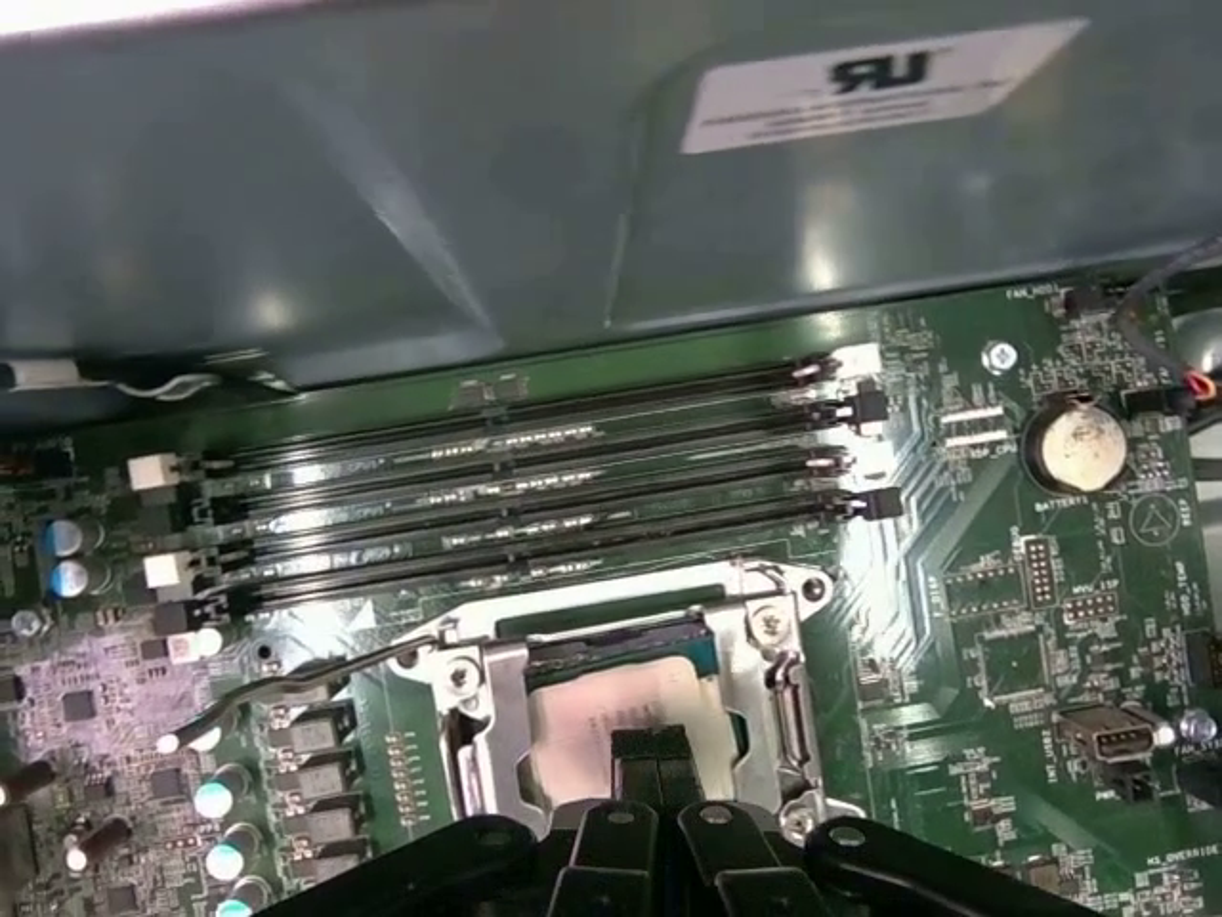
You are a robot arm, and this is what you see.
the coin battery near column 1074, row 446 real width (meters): 0.023
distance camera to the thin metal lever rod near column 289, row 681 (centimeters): 16.5
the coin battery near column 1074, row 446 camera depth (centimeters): 17.2
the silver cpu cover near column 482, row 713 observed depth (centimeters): 16.9
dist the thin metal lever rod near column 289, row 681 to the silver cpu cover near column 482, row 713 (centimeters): 4.3
